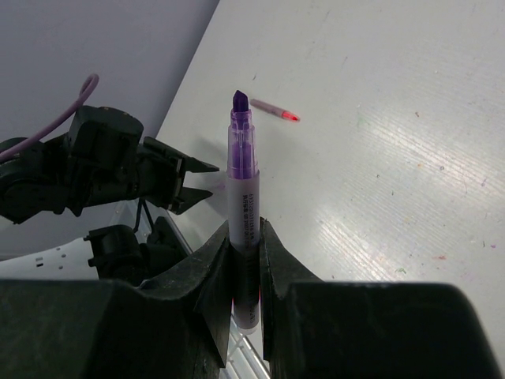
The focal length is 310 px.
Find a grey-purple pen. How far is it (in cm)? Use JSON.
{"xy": [262, 106], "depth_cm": 48.1}
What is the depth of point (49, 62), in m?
0.550
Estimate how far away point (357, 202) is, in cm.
35.6
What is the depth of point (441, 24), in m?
0.325
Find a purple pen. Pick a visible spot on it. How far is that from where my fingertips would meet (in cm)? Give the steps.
Where the fingertips would meet: pixel (247, 226), depth: about 14.9 cm
Purple pen: pixel (242, 163), depth: about 9.5 cm
Ahead = object depth - fingertip depth = 9.5 - 14.9 = -5.4 cm
Right of the fingertips: about 0.0 cm
Down from the fingertips: about -2.6 cm
Distance = sqrt(ahead^2 + right^2 + down^2) = sqrt((-5.4)^2 + 0.0^2 + (-2.6)^2) = 6.0 cm
